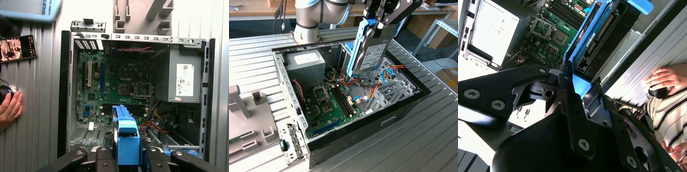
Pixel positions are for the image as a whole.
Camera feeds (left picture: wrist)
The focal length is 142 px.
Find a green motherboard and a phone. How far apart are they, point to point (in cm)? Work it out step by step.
Green motherboard: at (111, 82), depth ≈ 47.9 cm
Phone: at (18, 47), depth ≈ 47.8 cm
Offset across the image ≈ 34.1 cm
Depth offset = 47.9 − 47.8 = 0.1 cm
Total distance = √(offset across the image² + depth offset²) = √(34.1² + 0.1²) = 34.1 cm
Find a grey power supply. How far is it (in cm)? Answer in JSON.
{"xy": [182, 79], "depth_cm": 34.3}
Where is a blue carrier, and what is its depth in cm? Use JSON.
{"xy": [127, 140], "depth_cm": 13.4}
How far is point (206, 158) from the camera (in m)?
0.337
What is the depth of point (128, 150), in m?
0.132
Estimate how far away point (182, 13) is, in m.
0.501
